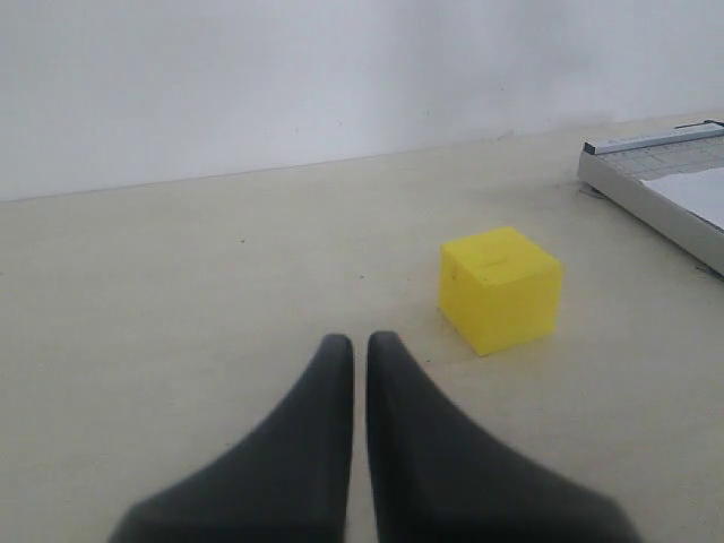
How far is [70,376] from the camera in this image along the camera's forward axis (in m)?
0.38

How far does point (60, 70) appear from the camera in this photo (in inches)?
22.29

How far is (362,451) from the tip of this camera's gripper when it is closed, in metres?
0.03

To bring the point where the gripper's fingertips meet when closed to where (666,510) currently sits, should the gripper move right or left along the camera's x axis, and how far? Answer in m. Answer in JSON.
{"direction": "right", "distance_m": 0.164}

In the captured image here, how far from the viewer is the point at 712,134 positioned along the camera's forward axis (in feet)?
1.97

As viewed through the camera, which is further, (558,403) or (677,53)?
(677,53)

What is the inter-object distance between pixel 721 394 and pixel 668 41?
20.59 inches

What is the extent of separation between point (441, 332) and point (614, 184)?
0.877ft

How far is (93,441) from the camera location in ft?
1.09

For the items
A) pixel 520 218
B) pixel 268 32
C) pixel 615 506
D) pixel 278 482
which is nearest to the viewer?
pixel 278 482

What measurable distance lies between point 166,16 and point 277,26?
112 millimetres

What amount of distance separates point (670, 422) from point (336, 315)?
23.0 centimetres

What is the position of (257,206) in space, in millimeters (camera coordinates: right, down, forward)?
(-102, -43, 576)

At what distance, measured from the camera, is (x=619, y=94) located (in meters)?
0.73

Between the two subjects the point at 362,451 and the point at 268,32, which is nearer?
the point at 362,451

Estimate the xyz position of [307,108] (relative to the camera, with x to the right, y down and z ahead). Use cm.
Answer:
(-5.5, -16.4, 64.2)

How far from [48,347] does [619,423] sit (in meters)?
0.39

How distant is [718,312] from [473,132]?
37.2 cm

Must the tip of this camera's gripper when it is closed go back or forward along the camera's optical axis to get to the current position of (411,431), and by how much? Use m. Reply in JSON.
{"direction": "back", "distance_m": 0.044}

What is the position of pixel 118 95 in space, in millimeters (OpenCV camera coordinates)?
(-253, -163, 591)

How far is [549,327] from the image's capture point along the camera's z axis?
0.40 metres

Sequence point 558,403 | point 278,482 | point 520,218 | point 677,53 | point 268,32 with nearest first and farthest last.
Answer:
point 278,482 → point 558,403 → point 520,218 → point 268,32 → point 677,53

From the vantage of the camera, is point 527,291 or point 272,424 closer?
point 272,424

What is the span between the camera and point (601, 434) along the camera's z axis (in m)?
0.33

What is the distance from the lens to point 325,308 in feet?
1.42

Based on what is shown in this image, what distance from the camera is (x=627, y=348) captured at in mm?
386

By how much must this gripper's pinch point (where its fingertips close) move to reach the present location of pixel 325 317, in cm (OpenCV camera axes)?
(-2.2, 2.6, 30.1)
